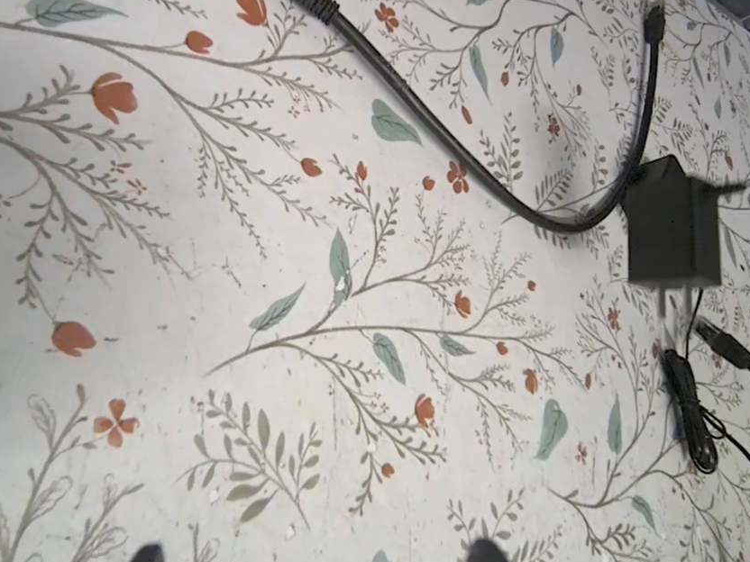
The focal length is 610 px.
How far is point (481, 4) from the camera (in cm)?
35.2
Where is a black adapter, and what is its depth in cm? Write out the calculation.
Pixel: (672, 231)
Edges: (667, 156), (674, 287)
Size in the image = √((674 − 667)² + (287 − 156)²) = 131 px
Real size ≈ 8.5 cm
Depth = focal length × real size ÷ size in the image = 610 × 8.5 ÷ 131 = 39.6 cm
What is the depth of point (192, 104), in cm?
21.7
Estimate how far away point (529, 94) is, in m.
0.363
